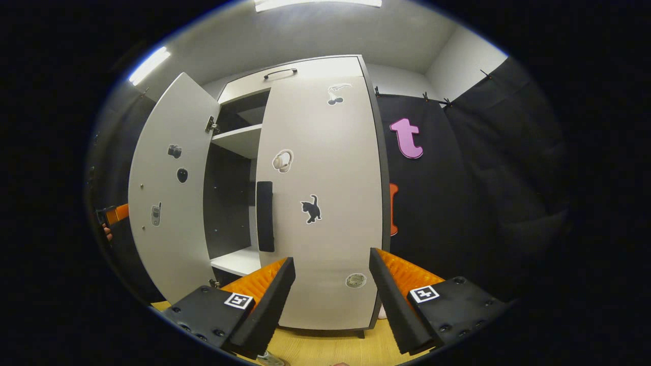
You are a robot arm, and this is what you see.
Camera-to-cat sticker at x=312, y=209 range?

308 millimetres.

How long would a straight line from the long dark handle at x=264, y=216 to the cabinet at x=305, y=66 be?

510 millimetres.

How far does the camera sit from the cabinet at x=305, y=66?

381 millimetres.

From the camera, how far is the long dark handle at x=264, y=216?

290 millimetres.

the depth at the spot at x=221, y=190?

490 millimetres.

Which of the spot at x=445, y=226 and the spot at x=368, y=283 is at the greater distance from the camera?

The spot at x=445, y=226.

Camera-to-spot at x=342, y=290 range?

284 millimetres.

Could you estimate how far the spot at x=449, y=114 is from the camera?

775 millimetres.

